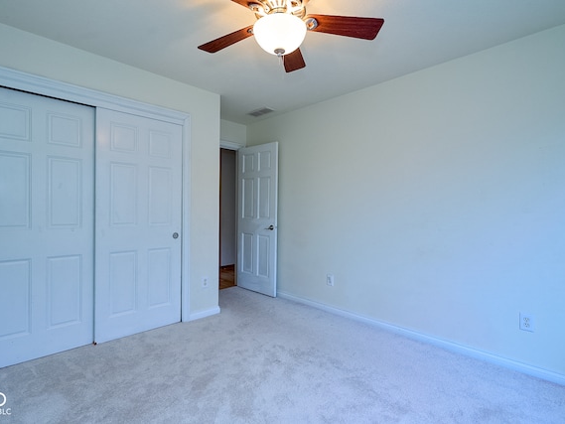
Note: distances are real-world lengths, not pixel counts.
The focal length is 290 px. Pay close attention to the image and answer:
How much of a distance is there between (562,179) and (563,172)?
48mm

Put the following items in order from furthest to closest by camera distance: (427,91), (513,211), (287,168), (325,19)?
(287,168)
(427,91)
(513,211)
(325,19)

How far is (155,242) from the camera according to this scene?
2887 millimetres

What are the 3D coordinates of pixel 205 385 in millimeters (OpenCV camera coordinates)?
(-524, 1172, 1979)

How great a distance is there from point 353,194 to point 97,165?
2.50 meters

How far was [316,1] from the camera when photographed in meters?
1.79

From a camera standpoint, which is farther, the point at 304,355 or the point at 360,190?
the point at 360,190

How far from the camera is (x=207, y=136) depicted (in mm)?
3231

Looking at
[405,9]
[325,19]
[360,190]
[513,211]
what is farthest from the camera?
[360,190]

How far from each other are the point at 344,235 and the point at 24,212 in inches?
114

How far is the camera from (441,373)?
220 cm

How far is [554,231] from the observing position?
2123mm

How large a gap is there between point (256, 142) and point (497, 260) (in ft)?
10.6

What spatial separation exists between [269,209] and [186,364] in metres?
2.23

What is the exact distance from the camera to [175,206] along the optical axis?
9.90 feet

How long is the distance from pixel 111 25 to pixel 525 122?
3.08 metres

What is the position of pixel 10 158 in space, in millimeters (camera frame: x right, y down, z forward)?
(-2006, -395, 2134)

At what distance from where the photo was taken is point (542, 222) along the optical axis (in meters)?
2.16

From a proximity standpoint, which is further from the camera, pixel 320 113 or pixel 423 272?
pixel 320 113

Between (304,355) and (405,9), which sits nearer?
(405,9)

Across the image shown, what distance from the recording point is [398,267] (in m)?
2.90

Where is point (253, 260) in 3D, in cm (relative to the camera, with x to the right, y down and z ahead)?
(-42, 70, 426)

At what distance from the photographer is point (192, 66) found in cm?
262
